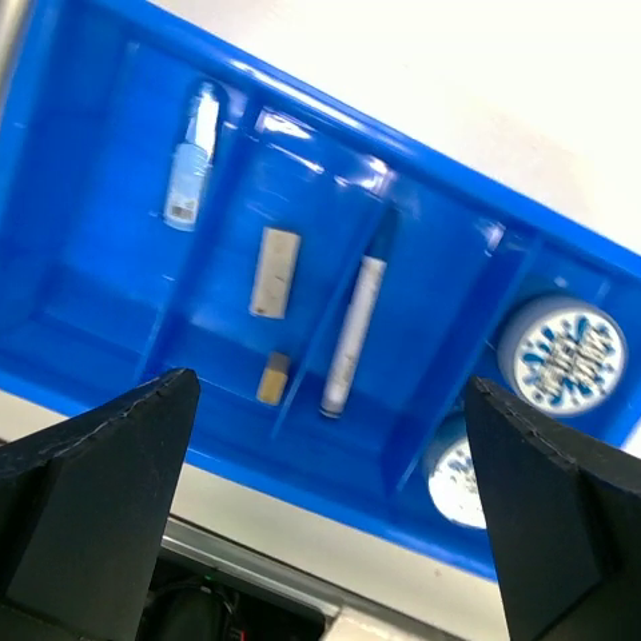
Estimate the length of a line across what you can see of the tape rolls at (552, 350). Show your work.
True span ≈ 6.7 cm
Opposite edges: (507, 325), (616, 385)
Span in the image = √((616 - 507)² + (385 - 325)²) = 124 px
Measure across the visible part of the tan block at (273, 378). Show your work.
True span ≈ 3.3 cm
Opposite edges: (266, 402), (282, 354)
Span in the image = √((282 - 266)² + (402 - 354)²) = 51 px
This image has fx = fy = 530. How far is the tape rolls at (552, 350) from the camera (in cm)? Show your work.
Depth = focal length × true span / span in the image = 530 × 6.7 / 124 = 28.6 cm
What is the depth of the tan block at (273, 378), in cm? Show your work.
Depth = focal length × true span / span in the image = 530 × 3.3 / 51 = 34.3 cm
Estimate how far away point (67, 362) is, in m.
0.294
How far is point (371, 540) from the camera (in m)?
0.395
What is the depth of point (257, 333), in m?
0.341
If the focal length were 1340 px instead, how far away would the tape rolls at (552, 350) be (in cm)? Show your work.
Depth = focal length × true span / span in the image = 1340 × 6.7 / 124 = 72.4 cm
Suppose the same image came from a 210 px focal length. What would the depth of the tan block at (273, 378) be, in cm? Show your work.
Depth = focal length × true span / span in the image = 210 × 3.3 / 51 = 13.6 cm
